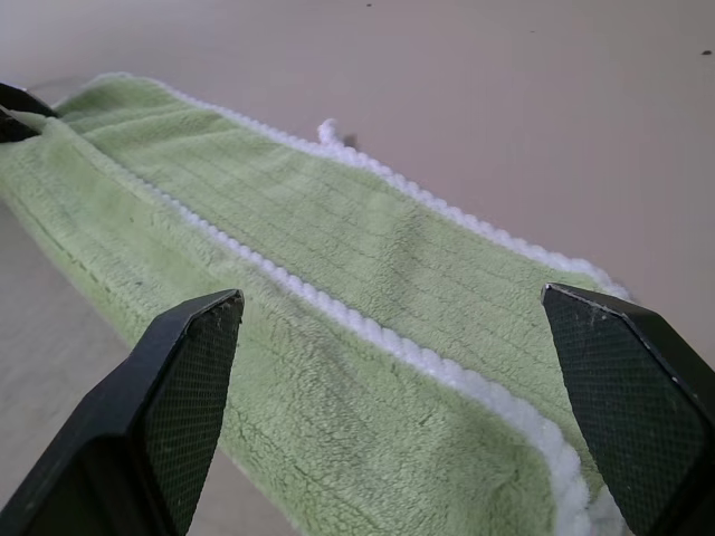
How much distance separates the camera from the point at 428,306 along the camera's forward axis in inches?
6.97

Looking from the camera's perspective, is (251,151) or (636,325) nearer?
(636,325)

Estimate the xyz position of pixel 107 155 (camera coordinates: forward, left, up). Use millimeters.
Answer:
(275, 154, 71)

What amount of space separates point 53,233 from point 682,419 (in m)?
0.28

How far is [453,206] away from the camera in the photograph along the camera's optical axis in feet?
0.68

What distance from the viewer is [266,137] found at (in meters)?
0.27

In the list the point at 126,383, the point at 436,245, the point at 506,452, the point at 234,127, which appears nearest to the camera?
the point at 126,383

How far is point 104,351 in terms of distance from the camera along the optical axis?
196mm

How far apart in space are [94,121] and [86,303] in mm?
159

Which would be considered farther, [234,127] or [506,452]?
[234,127]

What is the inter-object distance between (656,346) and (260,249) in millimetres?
170

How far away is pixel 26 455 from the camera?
0.17m

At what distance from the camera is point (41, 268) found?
0.772ft

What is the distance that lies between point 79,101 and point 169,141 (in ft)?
0.33

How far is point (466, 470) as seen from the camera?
0.13m

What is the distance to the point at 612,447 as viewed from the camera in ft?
0.24

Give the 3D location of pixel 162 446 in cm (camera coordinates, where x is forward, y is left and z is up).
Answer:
(6.2, 2.7, -2.5)

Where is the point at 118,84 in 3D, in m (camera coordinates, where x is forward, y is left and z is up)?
(0.330, 0.176, 0.139)

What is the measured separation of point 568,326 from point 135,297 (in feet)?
0.61

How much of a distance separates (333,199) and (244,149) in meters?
0.08

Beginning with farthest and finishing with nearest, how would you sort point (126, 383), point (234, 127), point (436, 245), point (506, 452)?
point (234, 127) → point (436, 245) → point (506, 452) → point (126, 383)

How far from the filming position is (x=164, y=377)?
2.49 inches

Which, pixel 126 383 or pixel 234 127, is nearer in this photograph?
pixel 126 383
